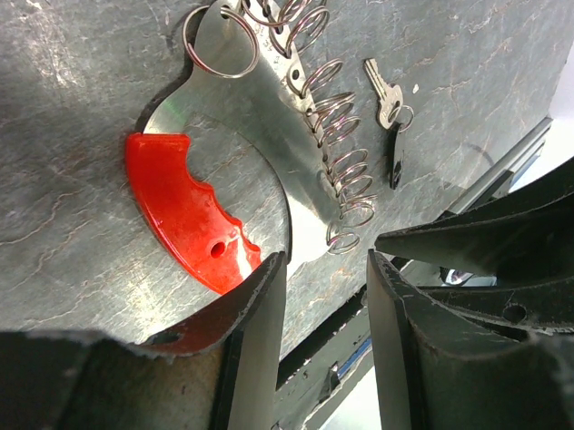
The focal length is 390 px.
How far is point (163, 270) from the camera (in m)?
0.151
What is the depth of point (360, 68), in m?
0.197
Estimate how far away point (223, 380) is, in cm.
6.1
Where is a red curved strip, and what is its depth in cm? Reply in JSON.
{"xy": [198, 230], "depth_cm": 15.2}
